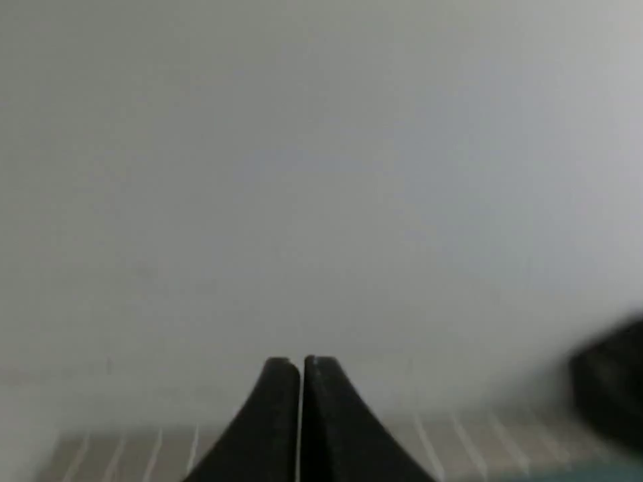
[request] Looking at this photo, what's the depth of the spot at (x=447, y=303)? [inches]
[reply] The spot at (x=447, y=303) sits about 27.7 inches away.
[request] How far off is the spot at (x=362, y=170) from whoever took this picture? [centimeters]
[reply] I'd say 62.2 centimeters.
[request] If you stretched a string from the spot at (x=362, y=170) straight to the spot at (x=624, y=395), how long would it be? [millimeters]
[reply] It comes to 393 millimeters.
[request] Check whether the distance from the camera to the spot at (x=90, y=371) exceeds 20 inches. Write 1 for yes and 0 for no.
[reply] 1
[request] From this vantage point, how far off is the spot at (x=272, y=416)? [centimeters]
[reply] Around 8.9 centimeters.
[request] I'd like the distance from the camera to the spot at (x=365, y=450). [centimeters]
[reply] The camera is 8.1 centimeters from the spot at (x=365, y=450).
